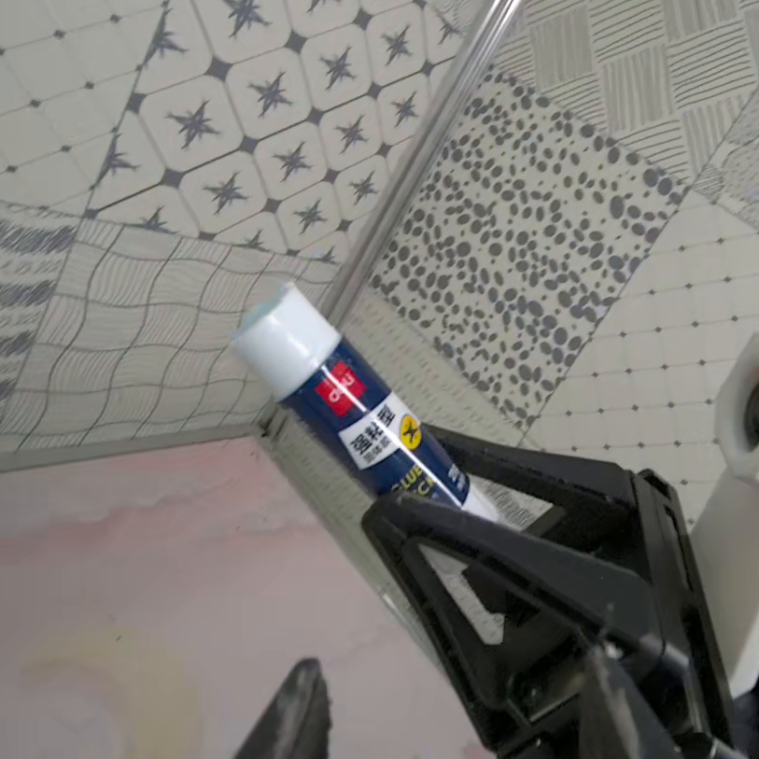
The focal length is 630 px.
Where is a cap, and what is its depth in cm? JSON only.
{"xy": [283, 341], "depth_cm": 16.1}
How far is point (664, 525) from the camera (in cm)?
21.2
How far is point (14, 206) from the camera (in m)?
0.536
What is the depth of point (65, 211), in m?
0.573
